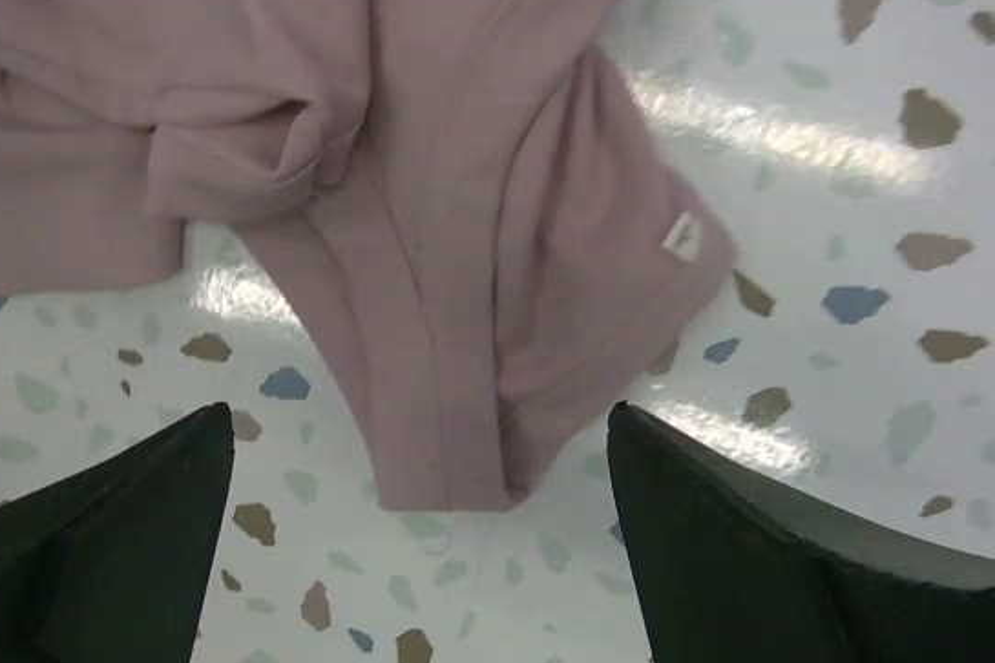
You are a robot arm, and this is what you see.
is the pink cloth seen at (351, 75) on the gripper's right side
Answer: no
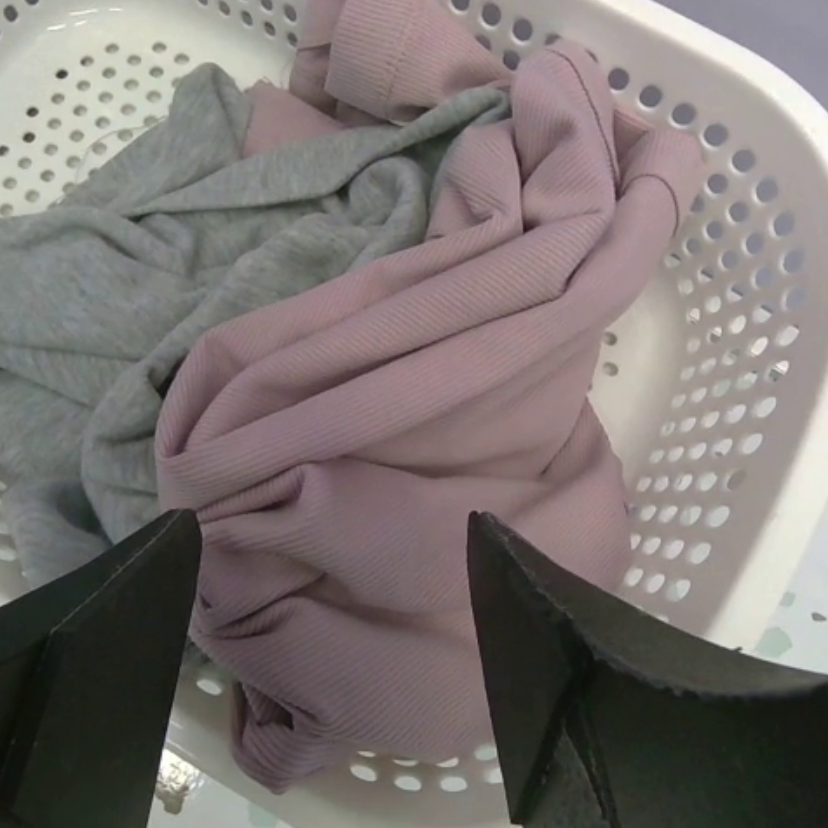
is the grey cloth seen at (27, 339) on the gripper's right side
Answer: no
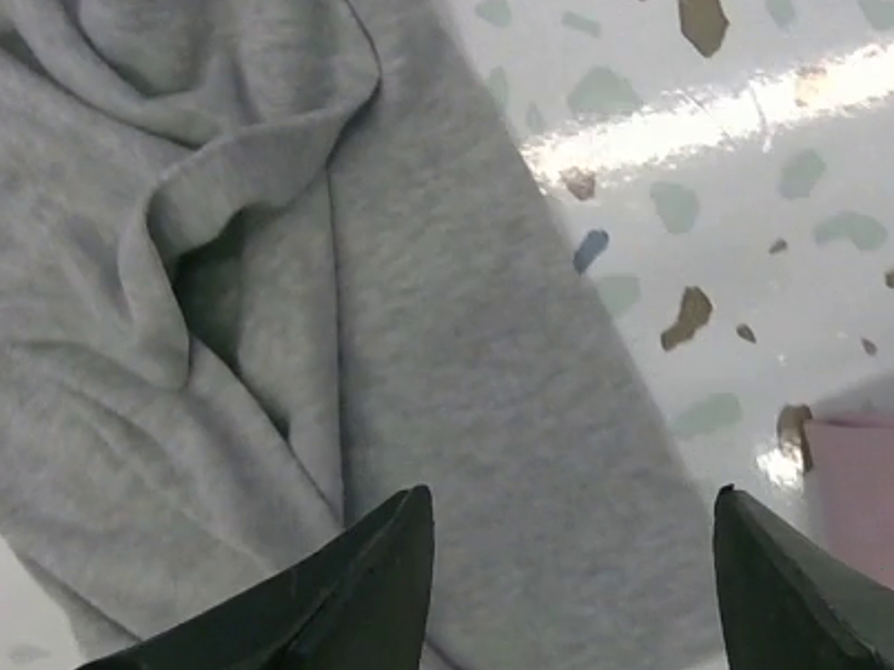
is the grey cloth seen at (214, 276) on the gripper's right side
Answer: no
